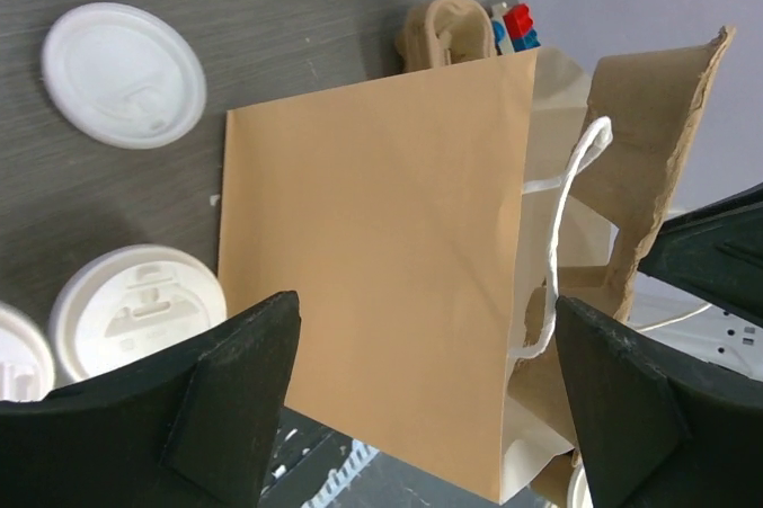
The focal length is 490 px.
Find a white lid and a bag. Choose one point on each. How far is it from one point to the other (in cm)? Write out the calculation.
White lid: at (123, 77), depth ≈ 31.3 cm
Bag: at (382, 221), depth ≈ 26.6 cm
Difference across the image ≈ 19.9 cm
Depth difference = 31.3 - 26.6 = 4.7 cm
Total distance = √(difference across the image² + depth difference²) = √(19.9² + 4.7²) = 20.4 cm
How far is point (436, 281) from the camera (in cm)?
24.5
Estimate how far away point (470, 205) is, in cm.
23.2
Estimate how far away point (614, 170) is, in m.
0.205
